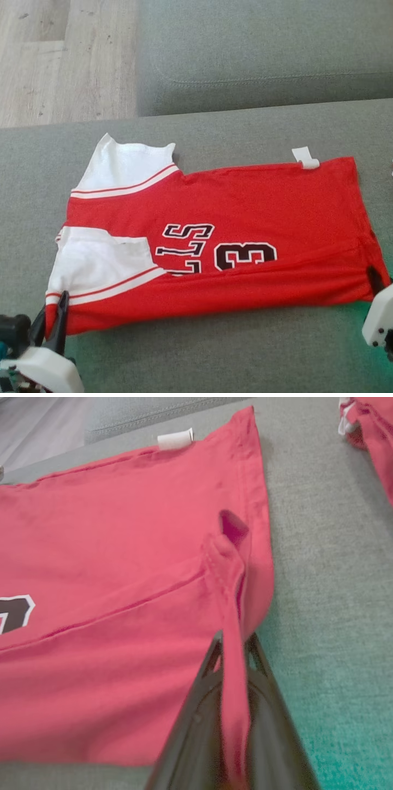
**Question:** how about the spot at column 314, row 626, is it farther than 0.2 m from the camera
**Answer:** No.

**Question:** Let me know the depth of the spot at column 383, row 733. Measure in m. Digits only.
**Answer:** 0.087

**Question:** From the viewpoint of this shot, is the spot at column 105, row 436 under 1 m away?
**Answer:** Yes.

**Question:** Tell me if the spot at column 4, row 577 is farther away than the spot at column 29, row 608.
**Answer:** Yes.

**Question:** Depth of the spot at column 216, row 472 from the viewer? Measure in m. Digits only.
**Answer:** 0.190

